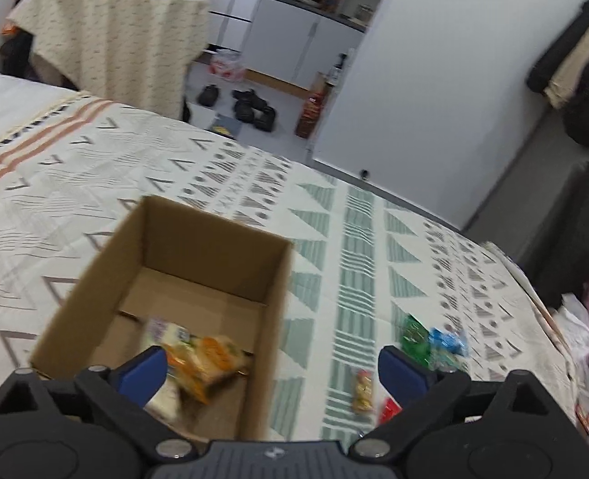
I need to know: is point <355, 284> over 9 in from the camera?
yes

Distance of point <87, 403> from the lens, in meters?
~0.070 m

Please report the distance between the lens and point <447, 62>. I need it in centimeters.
~125.2 cm

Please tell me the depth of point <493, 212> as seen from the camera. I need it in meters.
~1.494 m

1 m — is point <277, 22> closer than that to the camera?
no

